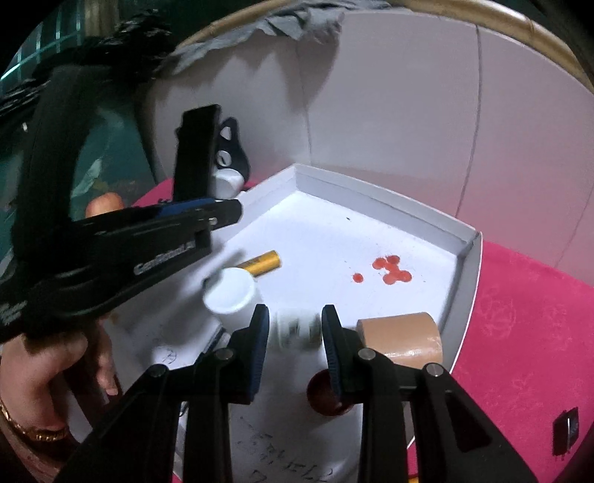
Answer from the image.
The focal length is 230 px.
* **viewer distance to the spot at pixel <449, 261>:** 202 millimetres
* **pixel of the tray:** <385, 207>
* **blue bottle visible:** false
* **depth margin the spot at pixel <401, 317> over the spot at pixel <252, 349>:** 45 millimetres
